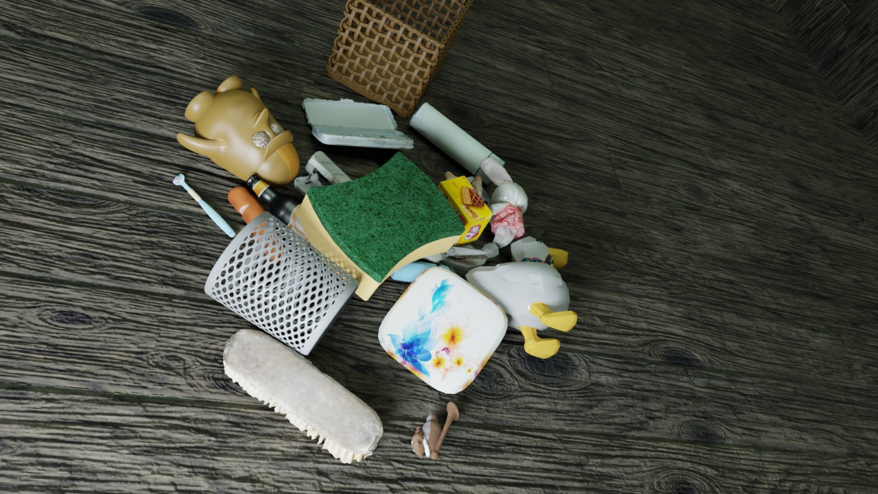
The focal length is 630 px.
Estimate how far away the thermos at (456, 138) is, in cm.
141.9
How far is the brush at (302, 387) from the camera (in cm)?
93.8
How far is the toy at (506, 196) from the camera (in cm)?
132.9
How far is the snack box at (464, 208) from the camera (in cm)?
122.4
